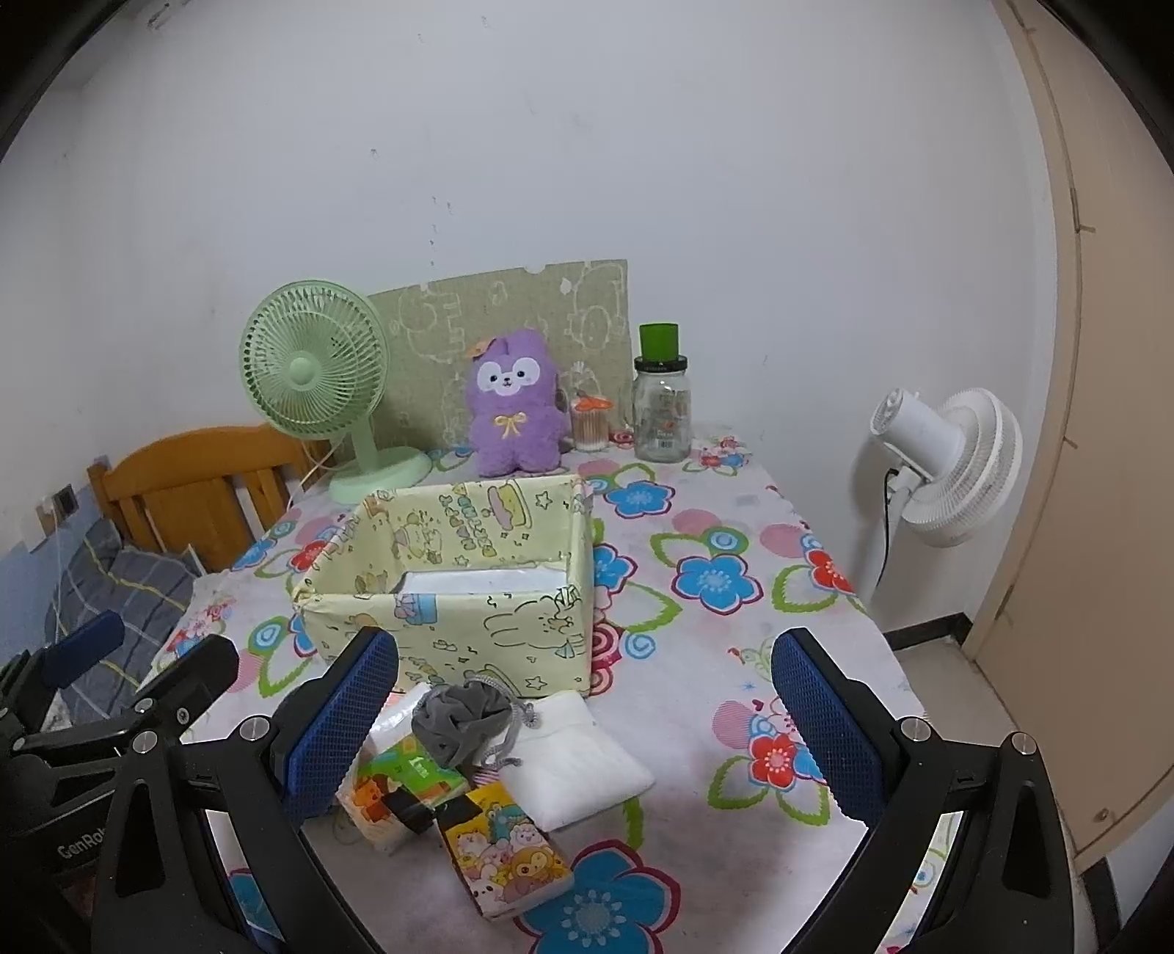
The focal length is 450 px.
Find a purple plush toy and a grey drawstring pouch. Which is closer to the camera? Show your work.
Purple plush toy: at (514, 404), depth ~ 60.3 cm
Grey drawstring pouch: at (463, 720), depth ~ 21.7 cm
Depths: 21.7 < 60.3
Closer to the camera: grey drawstring pouch
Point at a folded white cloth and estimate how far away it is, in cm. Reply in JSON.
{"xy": [580, 760], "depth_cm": 22.0}
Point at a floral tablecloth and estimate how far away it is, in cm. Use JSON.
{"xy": [734, 529], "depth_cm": 45.6}
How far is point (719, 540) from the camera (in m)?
0.44
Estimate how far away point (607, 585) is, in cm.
39.6
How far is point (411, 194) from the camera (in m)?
0.55
